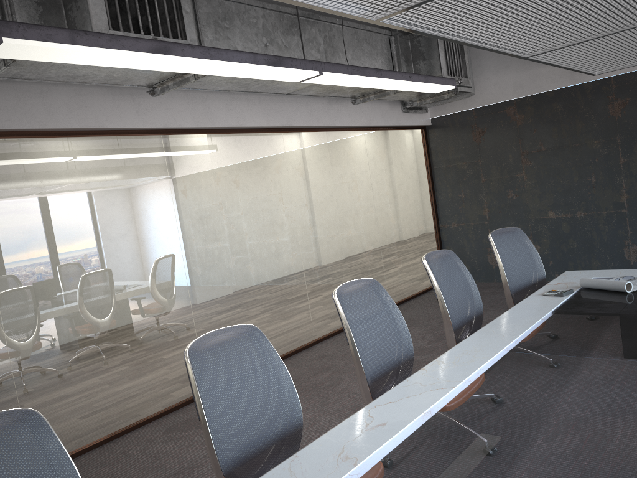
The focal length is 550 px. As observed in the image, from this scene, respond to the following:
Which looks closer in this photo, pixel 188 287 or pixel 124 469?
pixel 124 469

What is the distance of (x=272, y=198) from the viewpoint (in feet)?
19.3

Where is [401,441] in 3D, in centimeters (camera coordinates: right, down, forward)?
(30, 73, 198)

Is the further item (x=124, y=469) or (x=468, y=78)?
(x=468, y=78)

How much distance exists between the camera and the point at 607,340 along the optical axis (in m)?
2.71

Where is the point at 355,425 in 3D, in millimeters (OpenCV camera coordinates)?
(146, 733, 2172)

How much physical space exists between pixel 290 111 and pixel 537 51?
10.4 feet

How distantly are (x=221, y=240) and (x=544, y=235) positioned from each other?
181 inches

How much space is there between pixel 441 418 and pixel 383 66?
4373 mm

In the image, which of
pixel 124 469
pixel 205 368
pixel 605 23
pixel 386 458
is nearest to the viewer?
pixel 386 458

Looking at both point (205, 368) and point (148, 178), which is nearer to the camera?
point (205, 368)

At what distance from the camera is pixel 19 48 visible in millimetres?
2281

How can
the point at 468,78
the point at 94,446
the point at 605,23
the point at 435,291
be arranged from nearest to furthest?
the point at 605,23 < the point at 435,291 < the point at 94,446 < the point at 468,78

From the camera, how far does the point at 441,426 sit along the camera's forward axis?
2060mm

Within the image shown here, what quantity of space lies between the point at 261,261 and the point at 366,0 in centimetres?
399

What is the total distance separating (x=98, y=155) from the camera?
4434 mm

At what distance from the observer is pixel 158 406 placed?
4.70m

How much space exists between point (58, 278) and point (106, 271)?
377 mm

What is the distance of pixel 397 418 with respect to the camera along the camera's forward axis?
2176 mm

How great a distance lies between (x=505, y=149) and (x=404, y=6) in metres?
6.12

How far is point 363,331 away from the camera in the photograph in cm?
286

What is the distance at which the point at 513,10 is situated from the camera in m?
2.35

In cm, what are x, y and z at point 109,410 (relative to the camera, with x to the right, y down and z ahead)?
(-166, 136, 437)
